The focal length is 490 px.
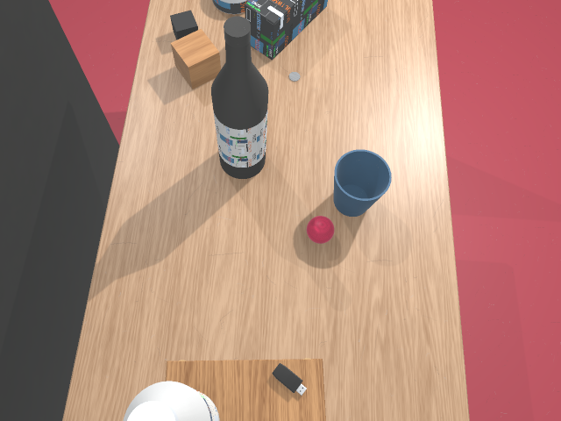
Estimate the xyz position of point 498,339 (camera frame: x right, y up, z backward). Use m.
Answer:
(0.682, -0.405, -1.556)

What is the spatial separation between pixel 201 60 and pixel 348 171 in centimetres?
31.0

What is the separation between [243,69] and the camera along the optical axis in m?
0.59

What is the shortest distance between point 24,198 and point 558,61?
2008mm

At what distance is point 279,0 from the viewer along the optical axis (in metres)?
0.84

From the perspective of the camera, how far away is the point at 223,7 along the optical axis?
36.50 inches

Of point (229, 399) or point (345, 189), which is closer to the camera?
point (229, 399)

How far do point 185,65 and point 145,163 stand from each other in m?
0.18

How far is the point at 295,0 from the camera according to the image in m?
0.84

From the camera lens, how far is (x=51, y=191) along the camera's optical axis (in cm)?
119.8

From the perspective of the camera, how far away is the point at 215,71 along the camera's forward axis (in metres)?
0.87

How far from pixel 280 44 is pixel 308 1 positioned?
0.295ft

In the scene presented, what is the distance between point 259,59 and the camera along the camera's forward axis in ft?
2.96

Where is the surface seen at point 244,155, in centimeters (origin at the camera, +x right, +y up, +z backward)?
(-5.3, 8.2, -73.6)

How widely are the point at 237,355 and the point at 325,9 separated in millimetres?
668

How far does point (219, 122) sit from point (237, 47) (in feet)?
0.46

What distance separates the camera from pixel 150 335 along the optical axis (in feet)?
2.30

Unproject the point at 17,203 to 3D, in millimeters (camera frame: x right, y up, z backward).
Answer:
(-560, 14, -1041)

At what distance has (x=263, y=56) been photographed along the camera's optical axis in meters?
0.91
